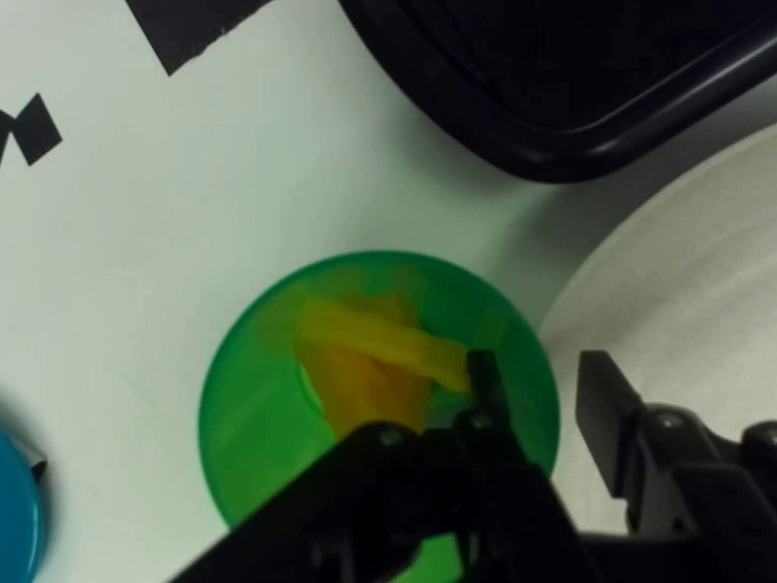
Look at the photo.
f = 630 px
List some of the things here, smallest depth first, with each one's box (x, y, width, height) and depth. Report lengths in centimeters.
yellow food strip: [296, 298, 174, 95], 17.3 cm
black tape piece: [12, 94, 50, 71], 23.6 cm

